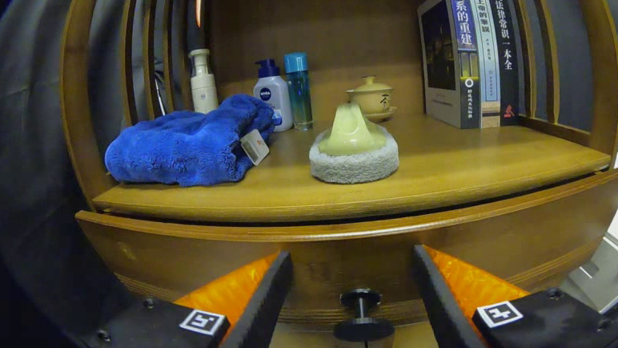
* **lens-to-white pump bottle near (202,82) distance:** 406 millimetres
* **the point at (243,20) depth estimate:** 438 millimetres
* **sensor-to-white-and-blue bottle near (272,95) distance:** 417 millimetres
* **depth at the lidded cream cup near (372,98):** 396 millimetres
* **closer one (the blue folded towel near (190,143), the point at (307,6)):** The blue folded towel near (190,143)
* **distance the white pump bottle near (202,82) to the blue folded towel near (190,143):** 256 millimetres
